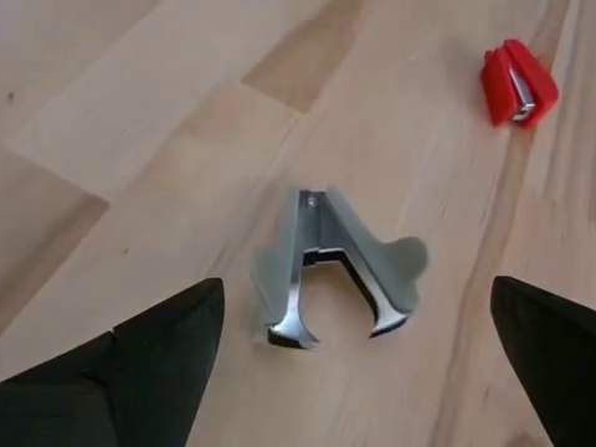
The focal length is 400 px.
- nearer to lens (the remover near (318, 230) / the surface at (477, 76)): The remover near (318, 230).
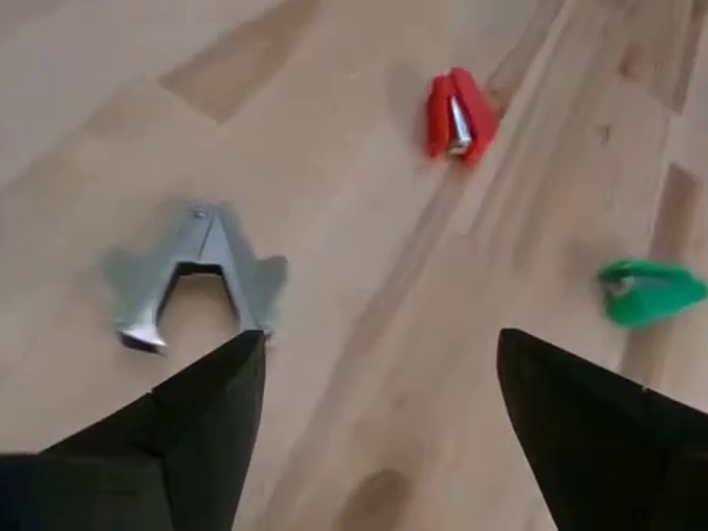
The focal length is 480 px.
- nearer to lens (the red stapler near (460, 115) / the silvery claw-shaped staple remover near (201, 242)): The silvery claw-shaped staple remover.
